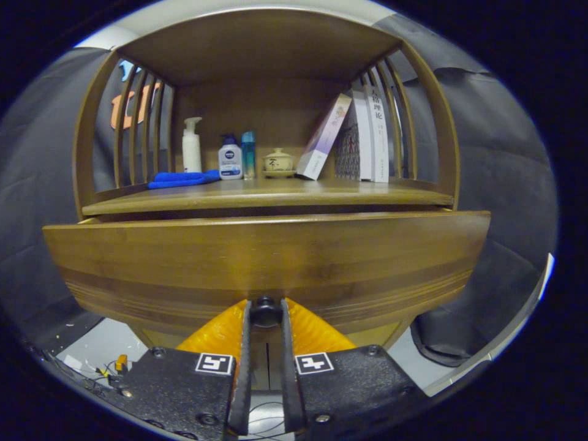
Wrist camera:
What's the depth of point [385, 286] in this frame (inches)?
6.8
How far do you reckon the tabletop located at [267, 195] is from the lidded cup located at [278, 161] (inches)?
11.6
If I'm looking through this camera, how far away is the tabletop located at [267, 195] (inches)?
7.5
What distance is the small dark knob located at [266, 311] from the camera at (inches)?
5.1
